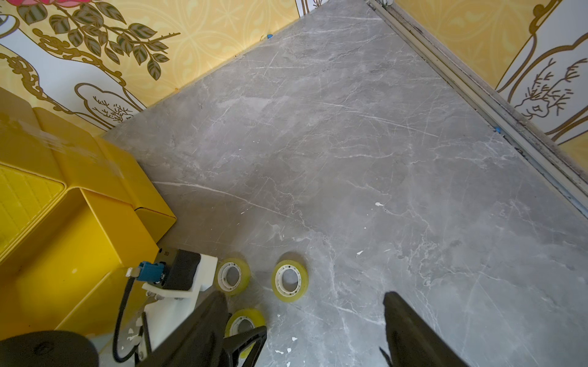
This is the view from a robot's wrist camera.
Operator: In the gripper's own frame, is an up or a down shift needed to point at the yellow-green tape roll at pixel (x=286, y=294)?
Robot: Down.
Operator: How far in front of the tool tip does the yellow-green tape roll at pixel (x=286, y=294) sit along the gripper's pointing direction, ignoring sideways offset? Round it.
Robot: About 0.12 m.
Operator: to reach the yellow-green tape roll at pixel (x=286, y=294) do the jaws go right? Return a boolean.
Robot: False
